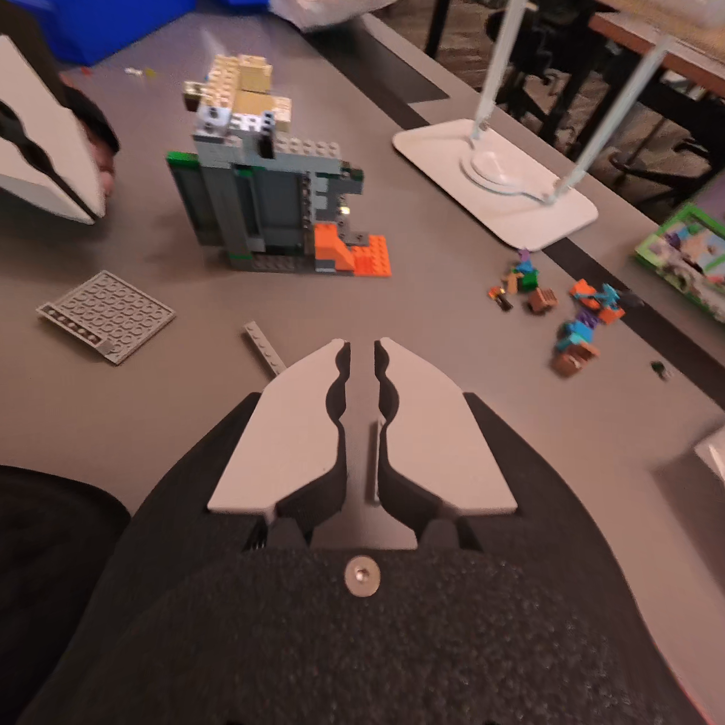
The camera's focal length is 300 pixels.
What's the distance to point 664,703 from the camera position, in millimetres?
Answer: Around 41 mm
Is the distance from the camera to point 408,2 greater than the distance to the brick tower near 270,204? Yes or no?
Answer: Yes
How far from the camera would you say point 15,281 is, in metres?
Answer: Around 0.208 m
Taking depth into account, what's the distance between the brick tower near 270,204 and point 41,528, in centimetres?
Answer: Around 22.3 cm
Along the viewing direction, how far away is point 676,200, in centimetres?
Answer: Around 171.3 cm
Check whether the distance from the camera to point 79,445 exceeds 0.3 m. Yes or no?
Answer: No
